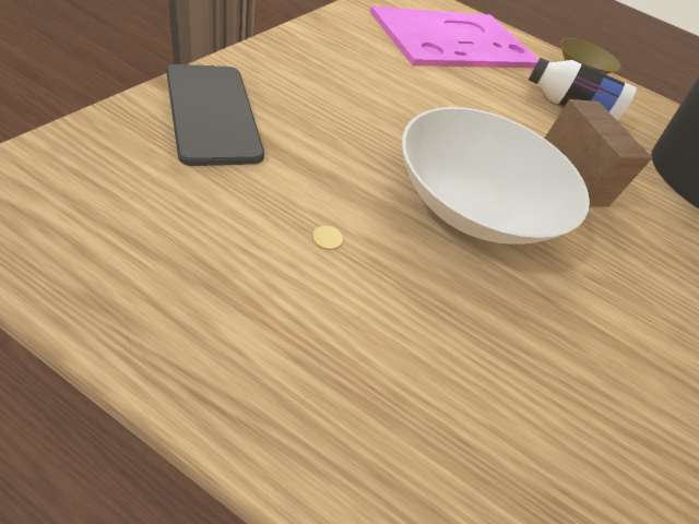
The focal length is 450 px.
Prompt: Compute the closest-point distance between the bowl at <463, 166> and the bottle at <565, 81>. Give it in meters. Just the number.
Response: 0.176

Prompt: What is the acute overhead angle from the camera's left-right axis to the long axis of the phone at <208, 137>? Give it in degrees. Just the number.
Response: 72

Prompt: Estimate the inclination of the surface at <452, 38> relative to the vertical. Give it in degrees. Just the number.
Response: 89

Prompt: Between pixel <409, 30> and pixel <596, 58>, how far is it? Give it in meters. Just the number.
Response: 0.303

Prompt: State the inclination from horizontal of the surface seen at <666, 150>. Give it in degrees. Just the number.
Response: 81

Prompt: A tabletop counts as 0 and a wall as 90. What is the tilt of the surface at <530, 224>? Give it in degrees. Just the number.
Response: 36

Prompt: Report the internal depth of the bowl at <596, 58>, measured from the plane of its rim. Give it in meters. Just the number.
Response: 0.024

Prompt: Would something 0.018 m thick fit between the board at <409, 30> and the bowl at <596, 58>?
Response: yes

